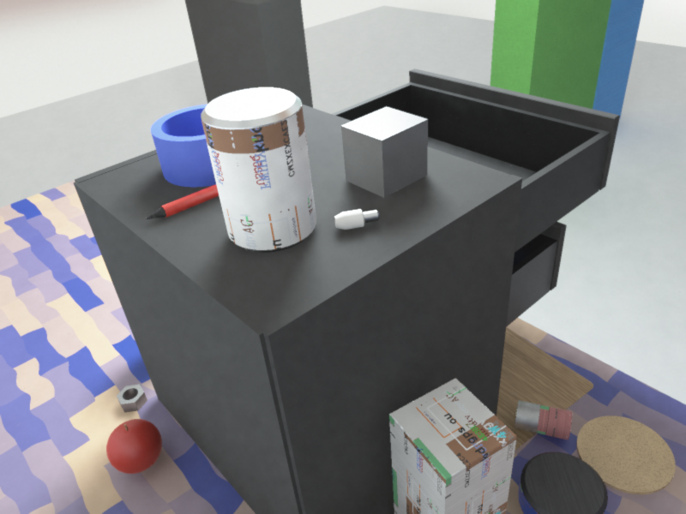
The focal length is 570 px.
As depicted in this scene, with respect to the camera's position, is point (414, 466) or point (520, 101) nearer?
point (414, 466)

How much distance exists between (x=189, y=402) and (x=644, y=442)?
0.520m

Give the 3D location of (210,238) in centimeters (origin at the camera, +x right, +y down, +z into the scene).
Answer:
(-11.1, -1.5, 47.7)

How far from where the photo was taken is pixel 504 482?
0.482 m

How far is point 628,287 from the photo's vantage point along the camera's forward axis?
213.3 centimetres

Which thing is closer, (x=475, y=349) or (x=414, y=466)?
(x=414, y=466)

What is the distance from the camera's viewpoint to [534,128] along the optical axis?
71.7cm

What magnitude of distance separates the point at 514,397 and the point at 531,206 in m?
0.271

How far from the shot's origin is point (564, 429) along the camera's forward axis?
2.151 feet

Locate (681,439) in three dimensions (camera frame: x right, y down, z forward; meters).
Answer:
(0.392, 0.211, 0.662)

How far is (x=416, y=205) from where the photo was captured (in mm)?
495

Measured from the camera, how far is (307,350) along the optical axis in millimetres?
405

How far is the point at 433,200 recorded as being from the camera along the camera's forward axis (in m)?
0.500

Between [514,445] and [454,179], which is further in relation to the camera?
[454,179]

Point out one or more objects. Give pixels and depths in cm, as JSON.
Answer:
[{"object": "plug", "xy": [355, 218], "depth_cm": 46.3}, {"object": "can", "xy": [261, 167], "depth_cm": 40.7}, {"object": "block", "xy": [385, 151], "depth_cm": 48.7}, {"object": "nut", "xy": [129, 394], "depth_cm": 78.0}]

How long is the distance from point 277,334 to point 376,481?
0.256m

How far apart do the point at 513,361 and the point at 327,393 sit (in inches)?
16.50

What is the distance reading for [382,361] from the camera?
0.478 meters
